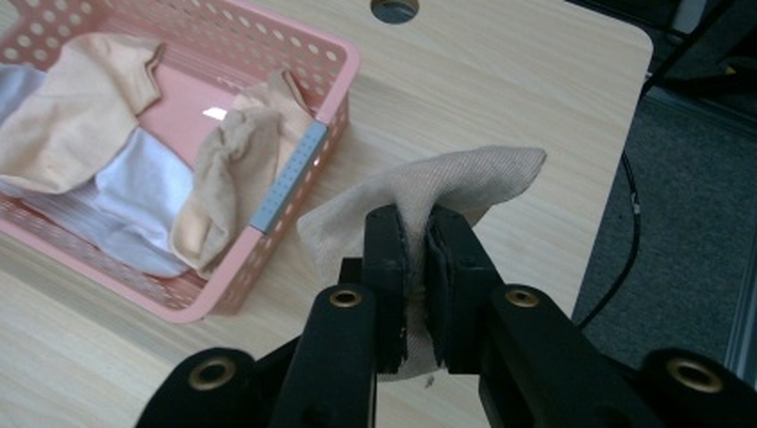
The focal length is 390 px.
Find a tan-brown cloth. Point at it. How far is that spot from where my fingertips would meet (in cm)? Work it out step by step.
Where the fingertips would meet: at (408, 236), depth ≈ 11.2 cm
Tan-brown cloth: at (66, 129), depth ≈ 31.2 cm
Ahead = object depth − fingertip depth = 31.2 − 11.2 = 20.0 cm
Right of the fingertips ≈ -26.1 cm
Down from the fingertips ≈ -7.5 cm
Distance = √(ahead² + right² + down²) = √(20.0² + (-26.1)² + (-7.5)²) = 33.7 cm
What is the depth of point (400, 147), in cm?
33.7
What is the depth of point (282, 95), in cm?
32.4
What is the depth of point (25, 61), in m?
0.330
